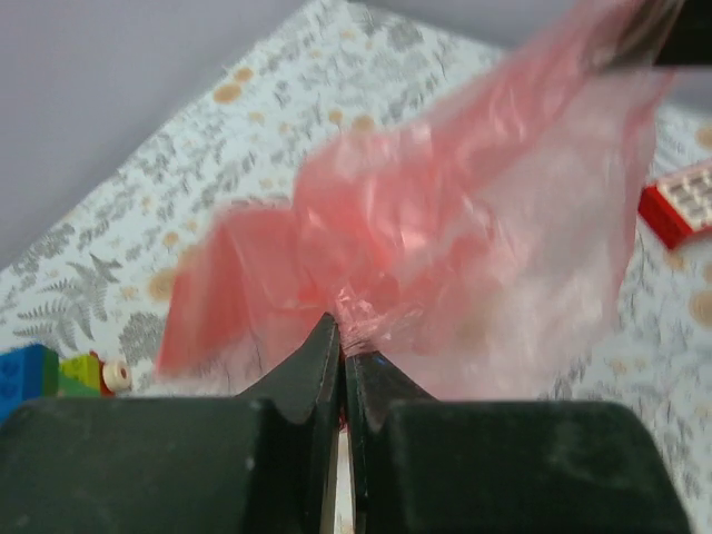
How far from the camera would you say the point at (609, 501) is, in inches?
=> ~1.2 inches
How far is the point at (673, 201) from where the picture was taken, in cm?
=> ~41.2 centimetres
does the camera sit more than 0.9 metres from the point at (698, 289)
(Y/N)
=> N
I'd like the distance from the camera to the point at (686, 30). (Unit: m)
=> ~0.185 metres
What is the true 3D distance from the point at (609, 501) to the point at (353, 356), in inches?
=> ~3.0 inches
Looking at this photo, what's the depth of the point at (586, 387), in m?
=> ~0.372 metres
